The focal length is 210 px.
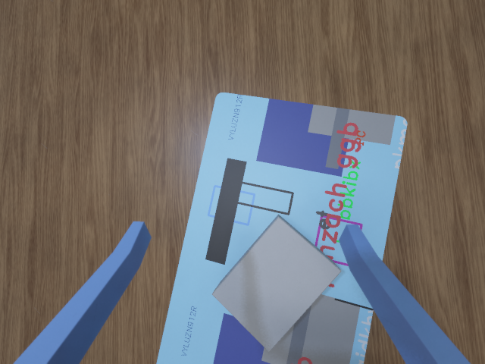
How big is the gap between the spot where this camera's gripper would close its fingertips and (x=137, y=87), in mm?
257

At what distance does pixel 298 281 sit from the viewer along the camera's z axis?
0.19 meters

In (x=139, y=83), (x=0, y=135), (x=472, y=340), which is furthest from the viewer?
(x=0, y=135)

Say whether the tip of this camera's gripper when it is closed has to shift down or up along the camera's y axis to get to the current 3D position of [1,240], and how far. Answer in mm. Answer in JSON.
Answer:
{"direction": "down", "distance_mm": 55}

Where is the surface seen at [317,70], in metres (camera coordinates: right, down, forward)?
(0.082, -0.122, 0.235)

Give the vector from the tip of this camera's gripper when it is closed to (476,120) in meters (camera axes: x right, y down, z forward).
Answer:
(0.225, -0.083, 0.107)

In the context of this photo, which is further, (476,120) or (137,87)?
(137,87)

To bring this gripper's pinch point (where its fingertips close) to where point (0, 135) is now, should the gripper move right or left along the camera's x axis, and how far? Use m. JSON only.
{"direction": "left", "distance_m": 0.336}

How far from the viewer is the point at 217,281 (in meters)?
0.23

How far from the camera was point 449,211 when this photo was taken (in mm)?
205

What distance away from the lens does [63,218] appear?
27.1 cm

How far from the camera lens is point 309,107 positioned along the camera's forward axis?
0.23 m

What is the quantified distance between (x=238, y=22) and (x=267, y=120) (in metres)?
0.12

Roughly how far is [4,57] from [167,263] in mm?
377

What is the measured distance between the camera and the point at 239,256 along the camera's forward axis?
23.3cm

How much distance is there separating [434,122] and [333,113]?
0.313 ft

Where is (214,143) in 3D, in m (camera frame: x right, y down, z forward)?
(-0.032, -0.045, 0.247)

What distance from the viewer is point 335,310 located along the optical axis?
0.21m

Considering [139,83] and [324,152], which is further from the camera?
[139,83]

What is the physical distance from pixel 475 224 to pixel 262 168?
8.13 inches

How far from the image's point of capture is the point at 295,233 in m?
0.19

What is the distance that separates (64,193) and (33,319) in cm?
15.9

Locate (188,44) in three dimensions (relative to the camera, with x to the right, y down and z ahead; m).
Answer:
(-0.066, -0.167, 0.262)

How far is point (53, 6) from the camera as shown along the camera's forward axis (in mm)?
300

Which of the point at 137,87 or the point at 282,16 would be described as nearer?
the point at 282,16

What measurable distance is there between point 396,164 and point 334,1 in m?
0.19

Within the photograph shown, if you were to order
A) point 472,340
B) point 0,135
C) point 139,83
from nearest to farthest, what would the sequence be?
point 472,340
point 139,83
point 0,135
